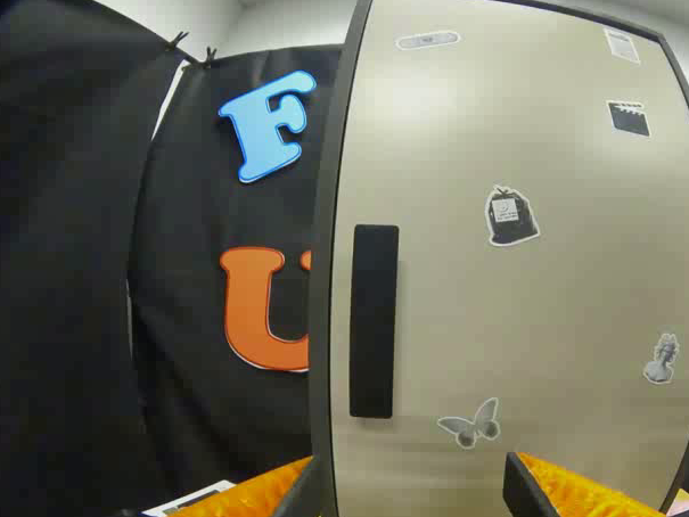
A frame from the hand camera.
Estimate how far the spot at pixel (x=426, y=202) lies from the tall grey cabinet located at (x=521, y=286) in the physical scene. A rough figure will do. Say it as you would aloud.
ten centimetres
Please report the distance between the lens and the black vertical handle located at (x=374, y=320). A rough figure will do. Say it as you would aloud.
twenty-five centimetres
How much distance separates the camera from the tall grey cabinet located at (x=521, y=286)? A rough figure will do. Say it as you would aloud.
twenty-four centimetres
Guess how far the spot at pixel (x=505, y=142) is from the lens. A rough figure will do. Say it as you would aloud.
twenty-six centimetres
From the camera's point of view, is the spot at pixel (x=276, y=368) or the spot at pixel (x=557, y=107) farther away?
the spot at pixel (x=276, y=368)
How far is the black vertical handle located at (x=374, y=320) from the spot at pixel (x=637, y=341)? A rough figure will do. Say it as you would aloud.
twenty-two centimetres
